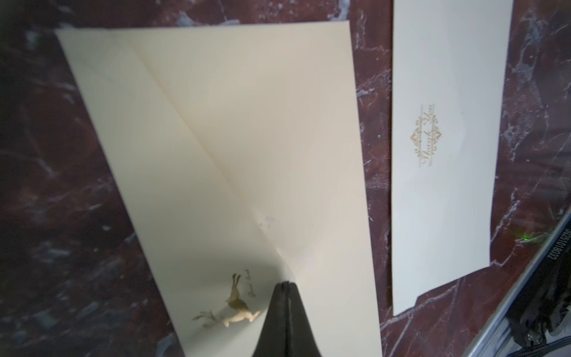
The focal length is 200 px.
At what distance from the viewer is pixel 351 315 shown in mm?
126

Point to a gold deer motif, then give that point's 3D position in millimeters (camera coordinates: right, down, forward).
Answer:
(238, 309), at (-23, 60, 97)

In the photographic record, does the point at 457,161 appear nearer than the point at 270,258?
No

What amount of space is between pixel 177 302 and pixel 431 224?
0.530 feet

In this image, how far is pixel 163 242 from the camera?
81mm

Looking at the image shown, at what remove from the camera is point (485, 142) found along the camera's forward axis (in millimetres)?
150

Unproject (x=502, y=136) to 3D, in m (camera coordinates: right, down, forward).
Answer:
(0.177, -0.031, 0.162)

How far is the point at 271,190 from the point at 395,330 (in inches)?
5.59

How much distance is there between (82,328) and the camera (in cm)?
7.6

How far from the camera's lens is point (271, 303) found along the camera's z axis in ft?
0.26

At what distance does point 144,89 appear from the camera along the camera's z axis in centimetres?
7.2

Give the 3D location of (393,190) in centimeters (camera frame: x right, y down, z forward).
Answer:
(6.7, 0.7, 12.3)

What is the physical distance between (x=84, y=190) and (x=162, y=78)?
0.05m

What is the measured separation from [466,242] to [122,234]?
22.5cm

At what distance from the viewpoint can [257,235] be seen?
9.5 cm

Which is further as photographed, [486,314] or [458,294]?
[486,314]

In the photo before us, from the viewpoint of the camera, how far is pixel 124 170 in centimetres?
7.3

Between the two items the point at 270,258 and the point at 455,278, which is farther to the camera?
the point at 455,278
